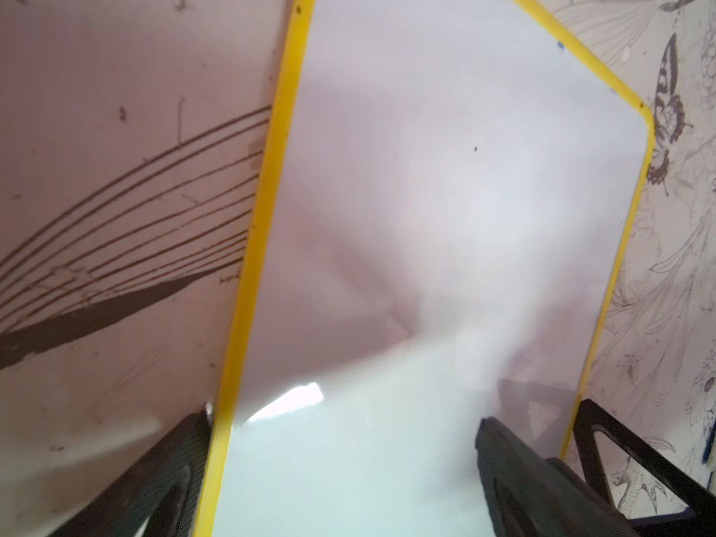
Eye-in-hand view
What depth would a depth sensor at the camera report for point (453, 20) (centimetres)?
approx. 10.4 centimetres

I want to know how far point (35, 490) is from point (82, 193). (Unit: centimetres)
approx. 7.5 centimetres

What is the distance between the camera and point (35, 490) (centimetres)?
approx. 7.6 centimetres

